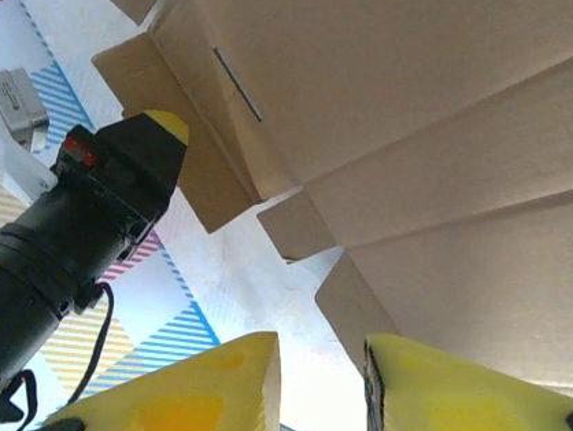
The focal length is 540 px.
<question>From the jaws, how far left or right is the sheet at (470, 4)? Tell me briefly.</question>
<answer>Just about 62 mm right.</answer>
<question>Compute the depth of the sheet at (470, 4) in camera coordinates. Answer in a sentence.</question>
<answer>I'd say 219 mm.</answer>
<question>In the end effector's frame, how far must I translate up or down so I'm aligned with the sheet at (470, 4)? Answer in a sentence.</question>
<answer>The gripper should go 31 mm up.</answer>
